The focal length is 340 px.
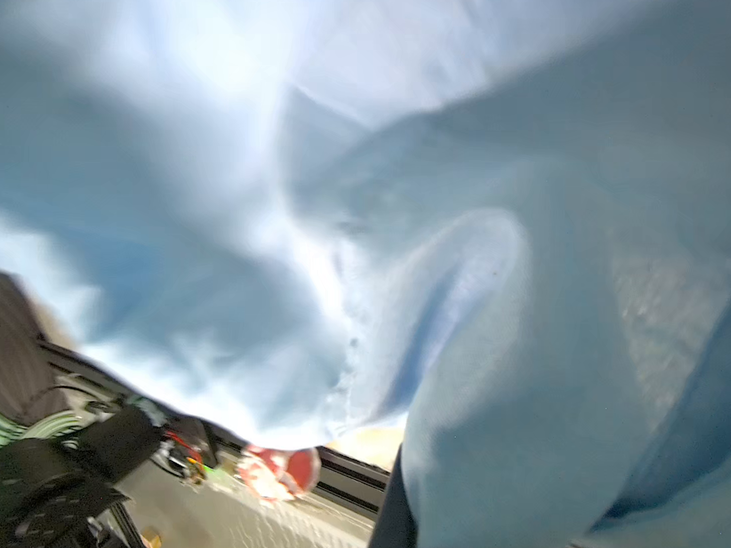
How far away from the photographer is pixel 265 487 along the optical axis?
286 millimetres

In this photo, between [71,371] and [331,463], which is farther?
[71,371]

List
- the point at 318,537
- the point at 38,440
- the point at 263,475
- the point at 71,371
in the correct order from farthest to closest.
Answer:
the point at 71,371
the point at 38,440
the point at 318,537
the point at 263,475

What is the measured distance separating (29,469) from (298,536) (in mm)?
237

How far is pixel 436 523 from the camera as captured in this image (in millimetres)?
64

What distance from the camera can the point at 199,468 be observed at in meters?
0.419

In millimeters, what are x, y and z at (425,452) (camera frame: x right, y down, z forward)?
(16, 42, 84)

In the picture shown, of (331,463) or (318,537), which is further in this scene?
(318,537)

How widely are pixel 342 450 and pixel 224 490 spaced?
0.226 m

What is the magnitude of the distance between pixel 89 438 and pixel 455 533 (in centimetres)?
44.4

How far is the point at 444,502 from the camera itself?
0.229 ft

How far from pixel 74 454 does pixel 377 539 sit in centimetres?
43.0

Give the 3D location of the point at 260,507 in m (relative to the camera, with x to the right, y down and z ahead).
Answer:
(-0.108, 0.233, 0.389)

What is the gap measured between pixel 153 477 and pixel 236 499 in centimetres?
20.6

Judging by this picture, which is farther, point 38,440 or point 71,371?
point 71,371

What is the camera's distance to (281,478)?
27.3 cm

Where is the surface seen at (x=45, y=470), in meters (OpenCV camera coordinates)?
(-0.271, 0.158, 0.344)

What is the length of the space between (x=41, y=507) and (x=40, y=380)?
1.255 ft

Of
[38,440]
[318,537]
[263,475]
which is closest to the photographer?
[263,475]

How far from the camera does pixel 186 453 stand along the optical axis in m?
0.414

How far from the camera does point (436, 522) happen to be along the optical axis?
0.211 ft

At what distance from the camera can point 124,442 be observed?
395 millimetres

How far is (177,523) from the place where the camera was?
0.566 meters
